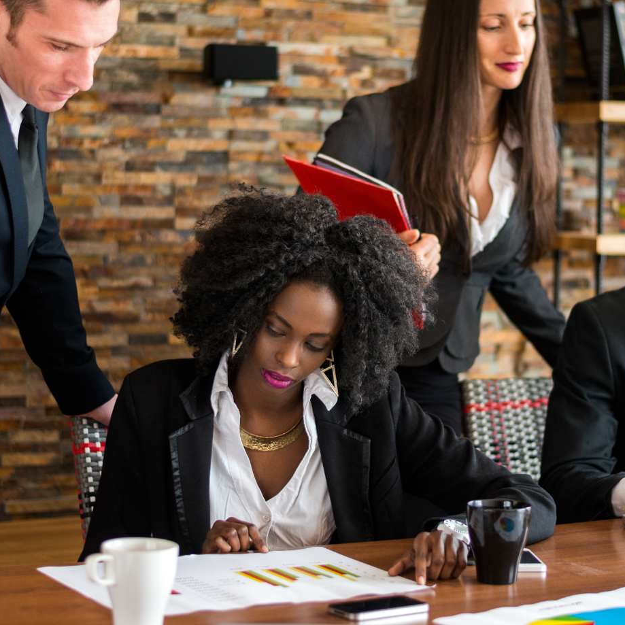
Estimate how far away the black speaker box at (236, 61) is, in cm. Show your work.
Opposite edges: (203, 64), (278, 64)
Physical size ≈ 23.9 cm
Size in pixels = 278 - 203 = 75 px
Focal length ≈ 1130 px
Distance = focal length * physical size / size in pixels = 1130 * 23.9 / 75 = 360.1 cm
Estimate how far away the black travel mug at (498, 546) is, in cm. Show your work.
Opposite edges: (498, 498), (498, 584)
Physical size ≈ 10.4 cm
Size in pixels = 584 - 498 = 86 px
Distance = focal length * physical size / size in pixels = 1130 * 10.4 / 86 = 136.7 cm
